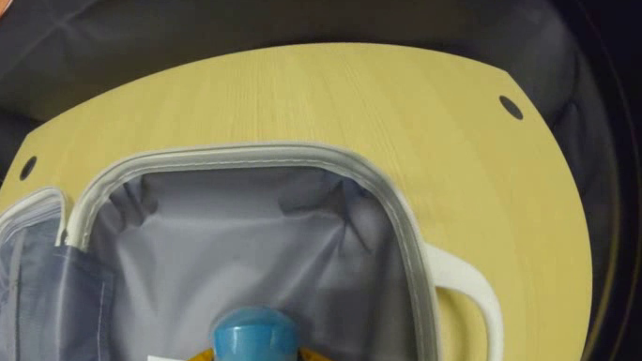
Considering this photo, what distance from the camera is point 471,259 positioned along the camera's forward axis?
0.25 m

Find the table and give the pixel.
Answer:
(312, 100)

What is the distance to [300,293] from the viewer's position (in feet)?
0.63

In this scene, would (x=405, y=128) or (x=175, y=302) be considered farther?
(x=405, y=128)

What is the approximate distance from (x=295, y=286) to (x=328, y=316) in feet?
0.11

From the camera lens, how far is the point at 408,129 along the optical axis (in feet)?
1.14

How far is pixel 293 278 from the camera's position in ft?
0.65

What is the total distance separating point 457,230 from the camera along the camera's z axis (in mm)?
267

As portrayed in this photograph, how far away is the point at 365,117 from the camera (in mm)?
356

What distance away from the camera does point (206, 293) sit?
19.3 cm

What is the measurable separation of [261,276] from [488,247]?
0.21m

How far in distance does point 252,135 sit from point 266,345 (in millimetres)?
277

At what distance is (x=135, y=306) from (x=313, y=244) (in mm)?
145

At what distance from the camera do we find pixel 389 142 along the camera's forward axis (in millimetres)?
332

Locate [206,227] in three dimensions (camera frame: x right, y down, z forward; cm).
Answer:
(-8.6, 3.9, 22.1)

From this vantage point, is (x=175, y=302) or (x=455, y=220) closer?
(x=175, y=302)

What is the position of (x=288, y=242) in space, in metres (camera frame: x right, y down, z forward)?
(-0.022, 0.049, 0.215)
